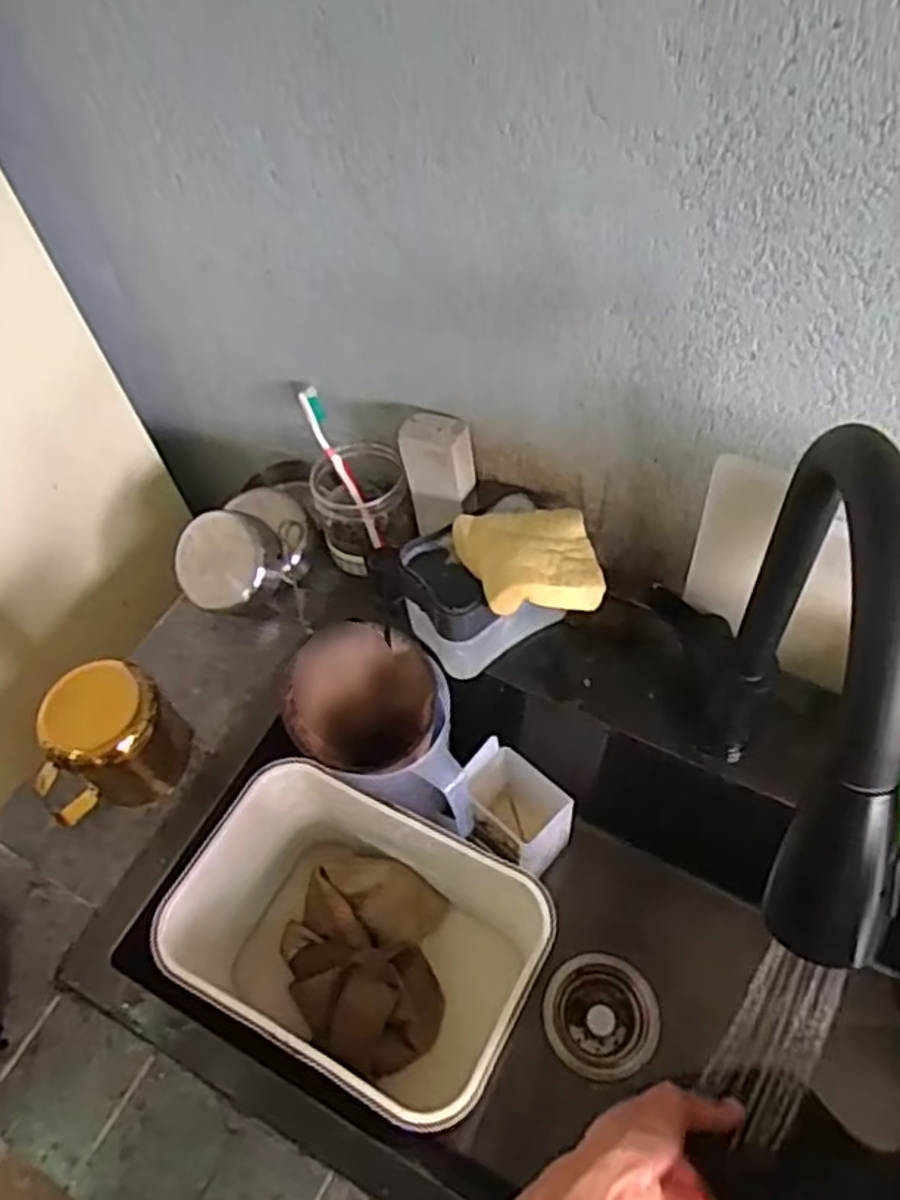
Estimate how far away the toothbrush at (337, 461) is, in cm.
78.7
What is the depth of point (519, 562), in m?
0.65
